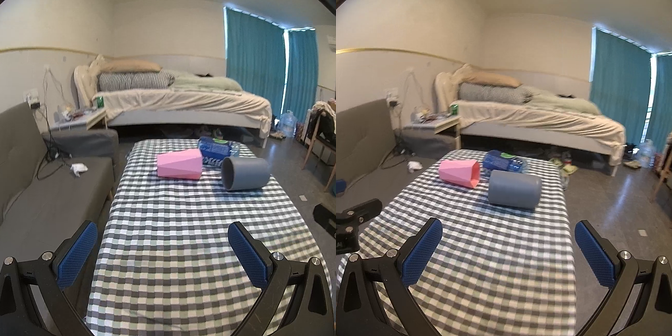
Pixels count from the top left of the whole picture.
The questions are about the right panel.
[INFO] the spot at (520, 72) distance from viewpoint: 259.8 centimetres
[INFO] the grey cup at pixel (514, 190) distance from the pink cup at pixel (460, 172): 13.9 centimetres
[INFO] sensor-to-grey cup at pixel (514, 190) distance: 29.8 centimetres
